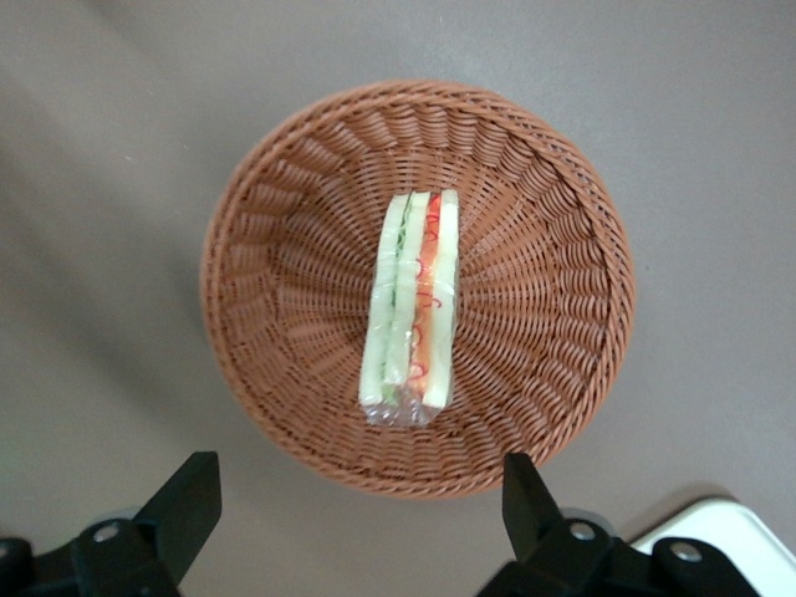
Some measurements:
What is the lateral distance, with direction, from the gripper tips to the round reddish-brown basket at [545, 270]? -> Right: 4.7 inches
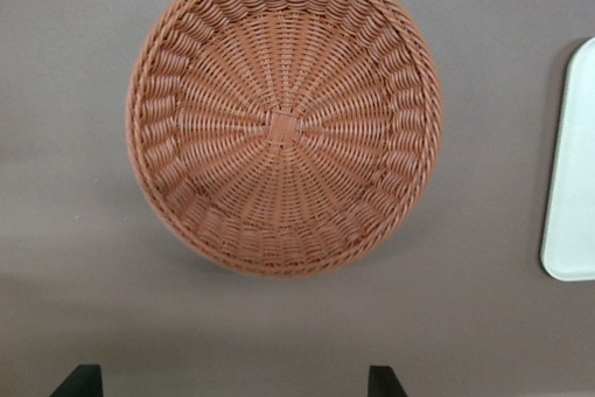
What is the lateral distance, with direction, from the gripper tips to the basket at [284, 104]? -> Right: 1.0 inches
